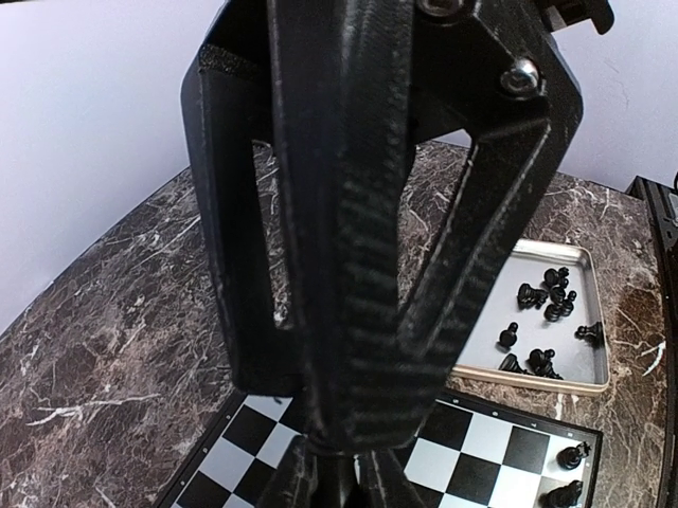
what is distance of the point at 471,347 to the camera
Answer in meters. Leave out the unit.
0.288
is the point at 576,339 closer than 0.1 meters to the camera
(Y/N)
N
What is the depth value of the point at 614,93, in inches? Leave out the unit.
15.5
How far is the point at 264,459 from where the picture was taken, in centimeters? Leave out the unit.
22.5
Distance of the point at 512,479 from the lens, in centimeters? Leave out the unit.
19.2
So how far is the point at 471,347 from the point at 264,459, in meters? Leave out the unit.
0.190
